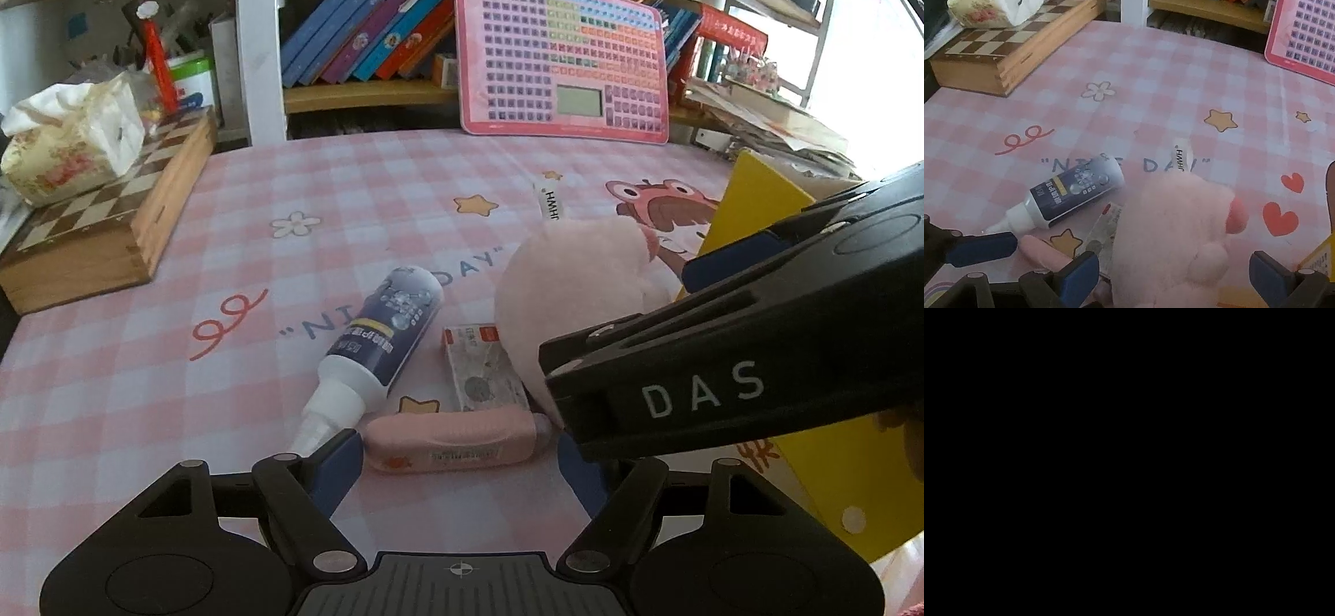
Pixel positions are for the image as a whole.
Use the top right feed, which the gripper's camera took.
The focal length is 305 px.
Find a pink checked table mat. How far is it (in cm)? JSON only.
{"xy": [1141, 75], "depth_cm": 35.1}
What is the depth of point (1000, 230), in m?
0.19
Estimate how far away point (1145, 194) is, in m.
0.17
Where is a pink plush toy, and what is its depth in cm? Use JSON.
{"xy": [1175, 238], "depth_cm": 15.6}
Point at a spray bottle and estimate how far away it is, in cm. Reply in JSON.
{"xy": [1072, 197], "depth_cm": 21.0}
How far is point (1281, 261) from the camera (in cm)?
22.4
